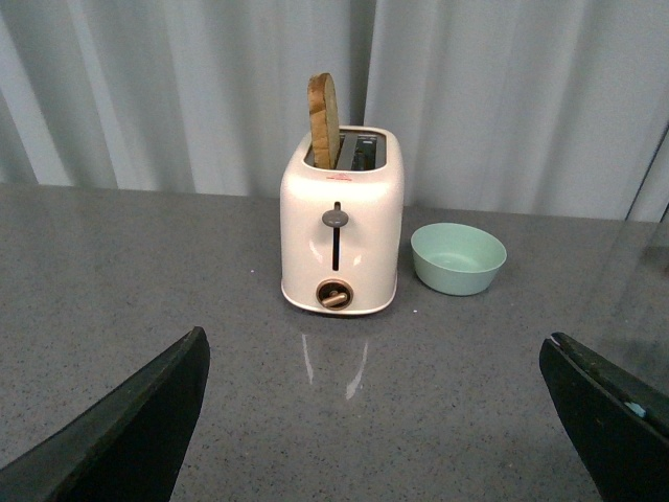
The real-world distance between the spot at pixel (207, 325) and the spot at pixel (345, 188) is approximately 21.7 centimeters.
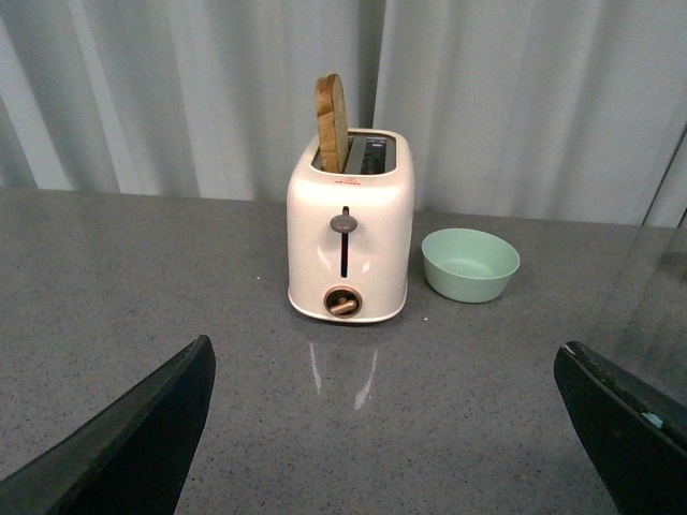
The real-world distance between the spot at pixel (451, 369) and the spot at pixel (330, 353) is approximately 12.2 centimeters.
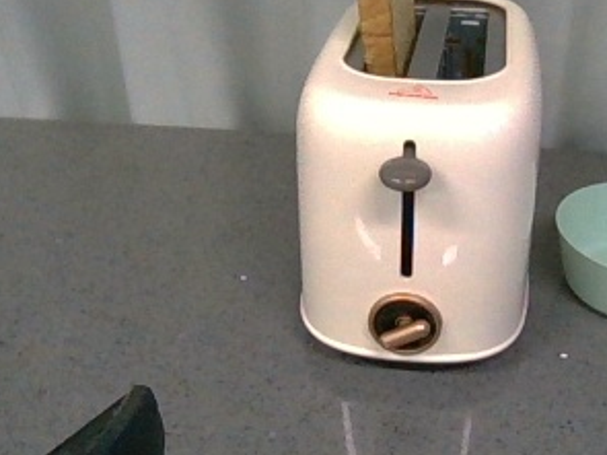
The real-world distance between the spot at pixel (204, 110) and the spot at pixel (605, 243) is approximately 38.7 centimeters.
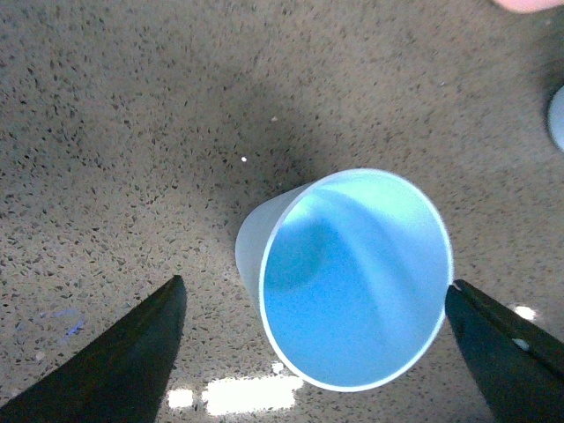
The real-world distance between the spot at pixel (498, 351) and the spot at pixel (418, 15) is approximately 22.3 centimeters.
